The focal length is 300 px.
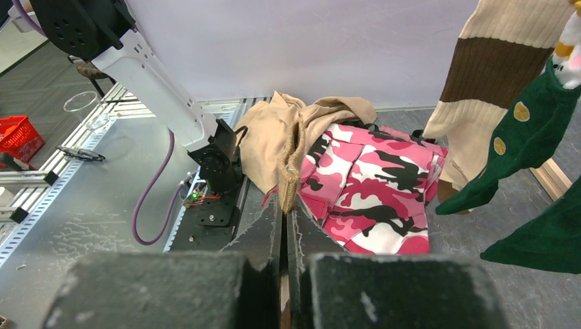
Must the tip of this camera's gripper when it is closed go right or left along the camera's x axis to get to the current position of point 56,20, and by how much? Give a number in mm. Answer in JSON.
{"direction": "left", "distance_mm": 264}

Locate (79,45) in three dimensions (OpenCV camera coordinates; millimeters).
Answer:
(-254, -145, 355)

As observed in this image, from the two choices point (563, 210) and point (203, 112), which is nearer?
point (563, 210)

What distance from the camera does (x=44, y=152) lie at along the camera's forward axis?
2.241m

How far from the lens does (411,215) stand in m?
0.496

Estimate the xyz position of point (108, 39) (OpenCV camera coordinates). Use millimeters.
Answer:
(-224, -157, 364)

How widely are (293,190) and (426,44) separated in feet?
2.265

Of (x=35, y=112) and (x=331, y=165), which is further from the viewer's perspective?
(x=35, y=112)

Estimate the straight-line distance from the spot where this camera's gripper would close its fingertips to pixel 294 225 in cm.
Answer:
5.0

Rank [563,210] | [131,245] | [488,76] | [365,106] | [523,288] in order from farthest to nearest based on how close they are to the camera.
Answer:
[365,106] → [131,245] → [523,288] → [488,76] → [563,210]

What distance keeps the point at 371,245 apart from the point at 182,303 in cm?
46.4

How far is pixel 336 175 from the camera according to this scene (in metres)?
0.558

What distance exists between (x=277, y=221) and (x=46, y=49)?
16.874ft

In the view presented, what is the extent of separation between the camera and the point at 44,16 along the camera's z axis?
0.332 metres

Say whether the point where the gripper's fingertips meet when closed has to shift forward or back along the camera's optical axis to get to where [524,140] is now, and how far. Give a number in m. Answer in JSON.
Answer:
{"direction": "forward", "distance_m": 0.082}

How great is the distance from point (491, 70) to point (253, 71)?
60.3 centimetres

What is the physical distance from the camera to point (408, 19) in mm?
631

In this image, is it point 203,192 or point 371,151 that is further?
point 203,192

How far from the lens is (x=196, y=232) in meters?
0.562

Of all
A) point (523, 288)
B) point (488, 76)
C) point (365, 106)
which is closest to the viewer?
point (488, 76)

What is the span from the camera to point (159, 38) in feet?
2.429

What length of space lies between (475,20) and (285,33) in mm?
513

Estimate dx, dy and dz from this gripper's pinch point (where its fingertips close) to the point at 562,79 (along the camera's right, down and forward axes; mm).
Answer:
(172, -70, 33)

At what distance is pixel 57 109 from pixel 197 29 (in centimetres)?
273.2

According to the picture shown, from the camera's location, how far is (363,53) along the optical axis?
70.0cm

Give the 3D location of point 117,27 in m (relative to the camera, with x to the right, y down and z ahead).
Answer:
(-0.225, -0.181, 0.386)

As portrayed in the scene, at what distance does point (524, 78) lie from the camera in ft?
0.854
